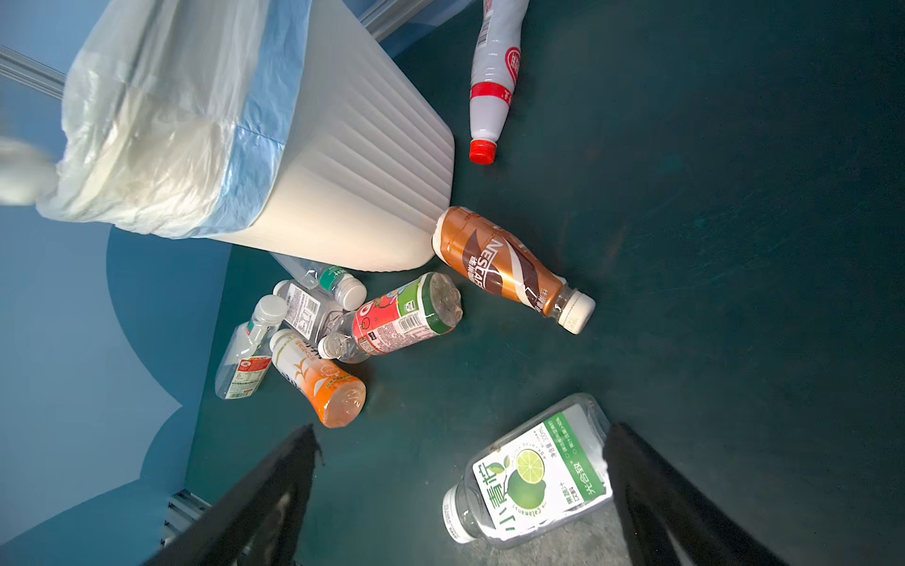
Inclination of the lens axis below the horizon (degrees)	53
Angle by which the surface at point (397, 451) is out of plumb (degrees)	90
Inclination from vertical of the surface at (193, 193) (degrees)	6
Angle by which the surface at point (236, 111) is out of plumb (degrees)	0
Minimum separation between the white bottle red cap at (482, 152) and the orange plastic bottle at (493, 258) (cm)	7
